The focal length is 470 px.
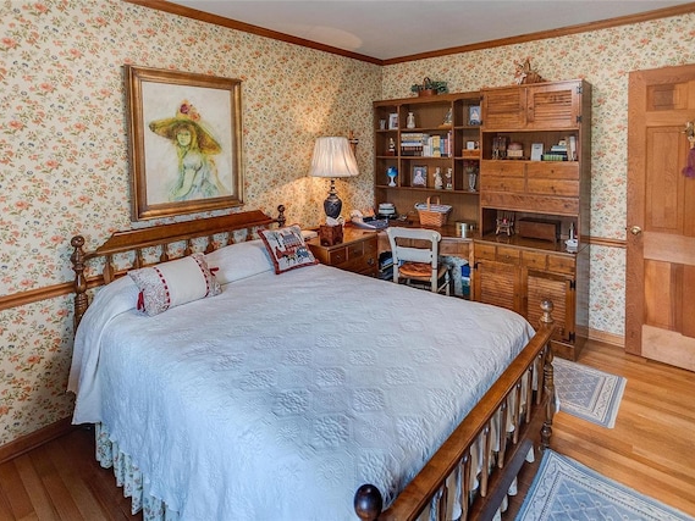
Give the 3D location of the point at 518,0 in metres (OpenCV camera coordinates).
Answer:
(1.14, -1.74, 3.07)

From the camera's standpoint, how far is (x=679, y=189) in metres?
3.29

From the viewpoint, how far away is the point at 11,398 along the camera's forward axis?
2651 mm

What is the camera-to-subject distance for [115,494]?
7.65ft

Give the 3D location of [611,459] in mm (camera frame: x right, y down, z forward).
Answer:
(1428, 1077, 2468)

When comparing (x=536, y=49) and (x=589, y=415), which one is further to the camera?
(x=536, y=49)

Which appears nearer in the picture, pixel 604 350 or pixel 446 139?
pixel 604 350

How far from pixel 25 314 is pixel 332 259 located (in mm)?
2071

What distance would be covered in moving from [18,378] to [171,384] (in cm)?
135

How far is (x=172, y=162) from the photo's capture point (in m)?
3.22

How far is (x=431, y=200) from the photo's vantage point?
189 inches

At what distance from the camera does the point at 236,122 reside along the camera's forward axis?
11.7ft

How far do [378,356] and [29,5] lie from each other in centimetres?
258

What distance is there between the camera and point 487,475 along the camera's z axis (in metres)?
1.84

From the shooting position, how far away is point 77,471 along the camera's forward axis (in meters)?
2.52

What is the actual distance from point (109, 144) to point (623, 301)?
13.0 ft

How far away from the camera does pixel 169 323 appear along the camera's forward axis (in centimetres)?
245

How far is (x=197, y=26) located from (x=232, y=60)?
1.10 ft

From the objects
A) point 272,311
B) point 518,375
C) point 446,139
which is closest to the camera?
point 518,375

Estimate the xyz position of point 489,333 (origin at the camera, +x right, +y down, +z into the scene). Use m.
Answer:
(0.69, 0.36, 2.25)

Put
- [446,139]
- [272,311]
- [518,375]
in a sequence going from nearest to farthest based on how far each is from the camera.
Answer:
[518,375], [272,311], [446,139]

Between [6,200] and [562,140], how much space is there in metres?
3.89

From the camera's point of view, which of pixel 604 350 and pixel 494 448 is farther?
pixel 604 350
